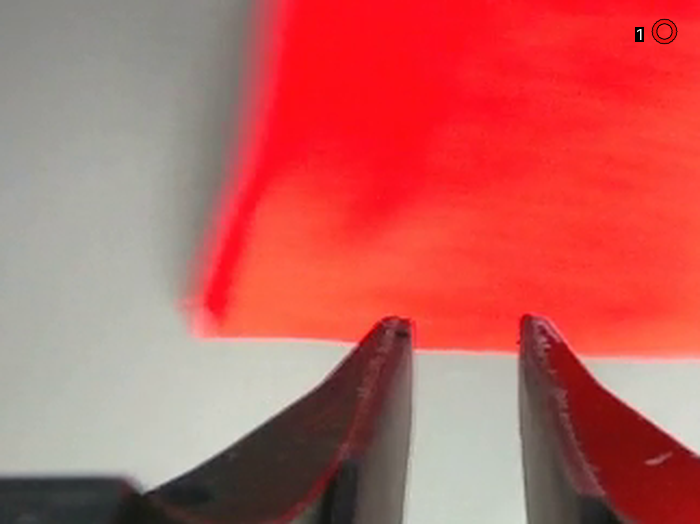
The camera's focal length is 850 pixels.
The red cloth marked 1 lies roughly 0.111 m from the fingertips.
